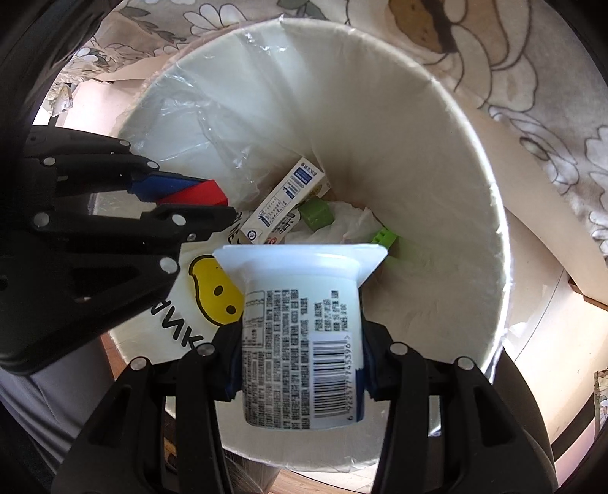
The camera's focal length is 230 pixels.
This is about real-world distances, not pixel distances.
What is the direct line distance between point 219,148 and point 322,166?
Roughly 11.2 cm

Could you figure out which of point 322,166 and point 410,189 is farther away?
Point 322,166

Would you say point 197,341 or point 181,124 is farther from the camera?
Point 197,341

